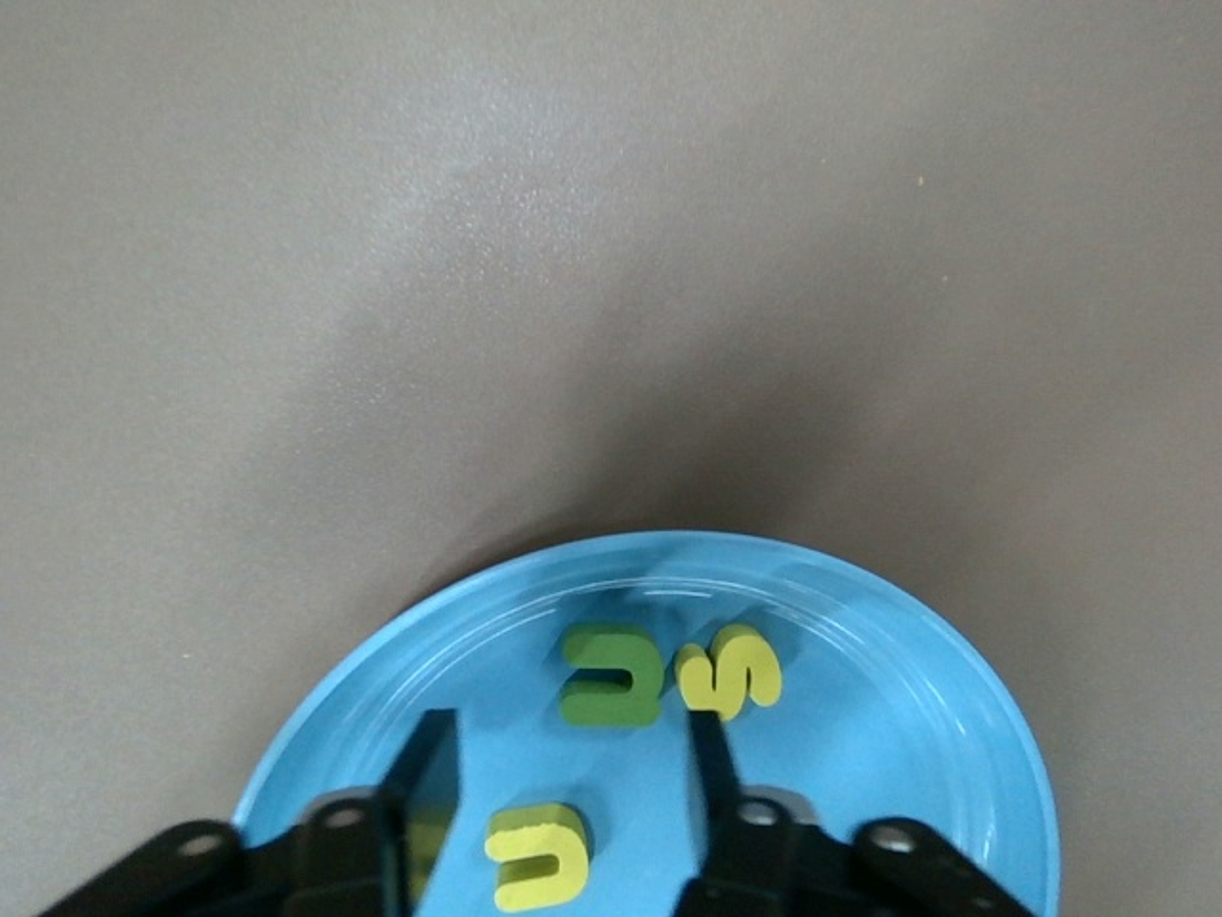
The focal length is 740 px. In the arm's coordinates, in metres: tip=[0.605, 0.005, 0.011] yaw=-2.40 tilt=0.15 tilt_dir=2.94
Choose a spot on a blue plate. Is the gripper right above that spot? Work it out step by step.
Blue plate: at (892, 721)
Going straight down, the gripper lands at: (569, 724)
Error right in the picture: about 0.080 m
Error up in the picture: about -0.007 m
Picture right, in the arm's axes = (cos(yaw), sin(yaw)) = (cos(-2.40), sin(-2.40)) = (-0.737, -0.675)
Picture up, in the arm's axes = (-sin(yaw), cos(yaw)) = (0.675, -0.737)
Move = error right * picture right + error up * picture up = 0.080 * (-0.737, -0.675) + (-0.007) * (0.675, -0.737) = (-0.064, -0.049) m
Target = tip + move = (0.605, 0.005) + (-0.064, -0.049) = (0.541, -0.044) m
Length of the move = sqrt((-0.064)^2 + (-0.049)^2) = 0.081 m
Lined up (within 0.02 m)? 0.081 >= 0.02, so no
